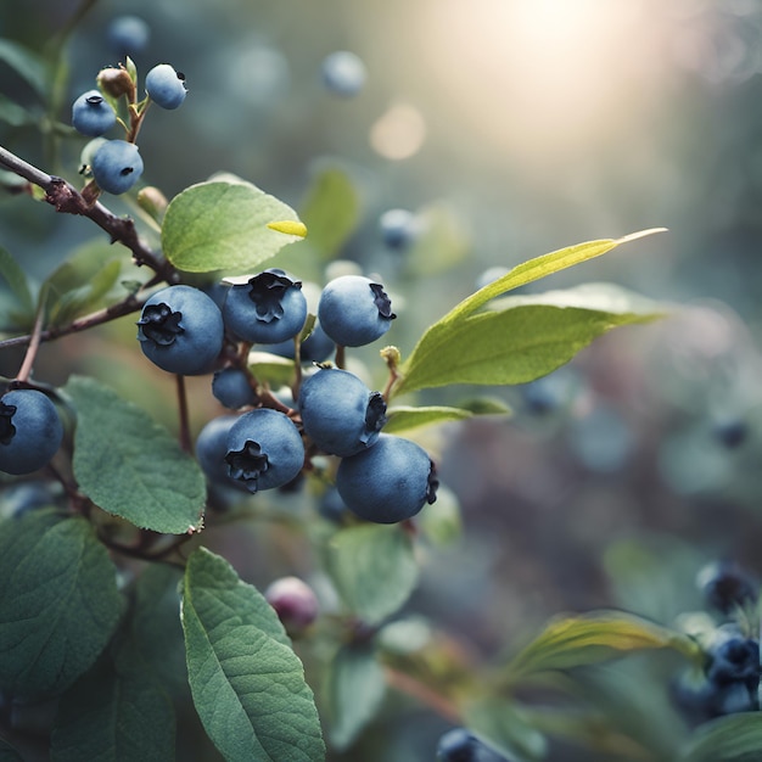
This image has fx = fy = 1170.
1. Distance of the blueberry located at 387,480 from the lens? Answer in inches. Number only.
6.4
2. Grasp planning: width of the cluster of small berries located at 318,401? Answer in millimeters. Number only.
46
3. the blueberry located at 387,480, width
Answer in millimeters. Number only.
14
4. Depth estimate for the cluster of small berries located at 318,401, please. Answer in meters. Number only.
0.158
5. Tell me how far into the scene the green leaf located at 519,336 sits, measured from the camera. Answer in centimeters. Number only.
17.3
